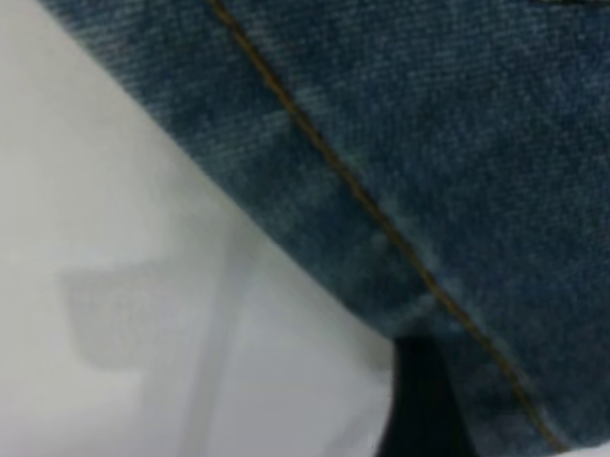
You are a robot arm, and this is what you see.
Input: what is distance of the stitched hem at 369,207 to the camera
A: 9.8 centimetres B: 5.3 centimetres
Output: A
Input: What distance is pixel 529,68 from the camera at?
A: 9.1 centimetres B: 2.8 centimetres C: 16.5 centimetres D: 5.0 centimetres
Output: A
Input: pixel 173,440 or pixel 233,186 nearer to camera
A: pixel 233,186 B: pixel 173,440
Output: A
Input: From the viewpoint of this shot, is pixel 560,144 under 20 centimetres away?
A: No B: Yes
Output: B
